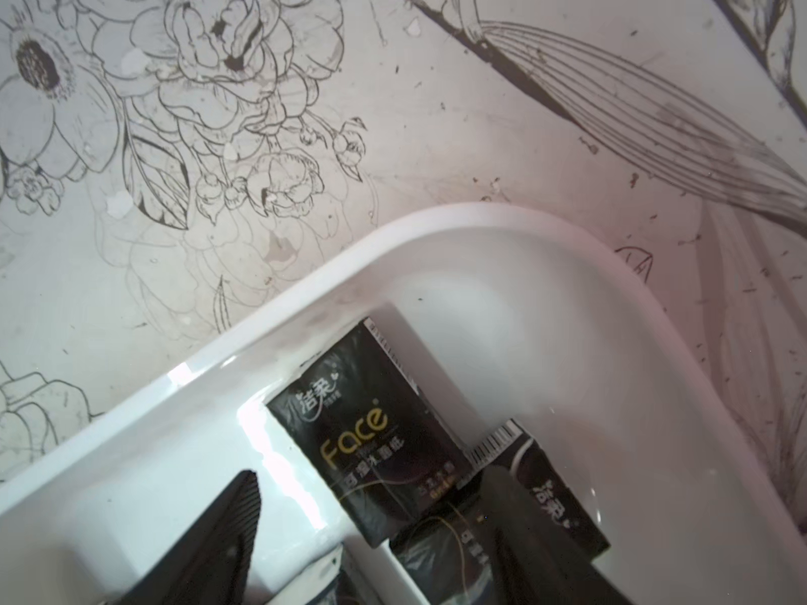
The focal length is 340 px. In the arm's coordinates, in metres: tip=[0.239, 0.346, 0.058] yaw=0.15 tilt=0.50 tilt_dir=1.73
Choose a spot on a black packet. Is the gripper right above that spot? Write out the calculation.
Black packet: at (354, 412)
Where the gripper would land: (374, 452)
Offset right in the image ≈ -0.007 m
Offset up in the image ≈ 0.013 m
Image right, in the arm's axes = (cos(yaw), sin(yaw)) = (cos(0.15), sin(0.15)) = (0.989, 0.149)
Image up, in the arm's axes = (-sin(yaw), cos(yaw)) = (-0.149, 0.989)
Move = offset right × image right + offset up × image up = -0.007 × (0.989, 0.149) + 0.013 × (-0.149, 0.989) = (-0.009, 0.012) m
Goal = tip + move = (0.239, 0.346) + (-0.009, 0.012) = (0.230, 0.358) m
Length of the move = √((-0.009)² + 0.012²) = 0.015 m
Lined up (within 0.02 m)? 0.015 < 0.02, so yes
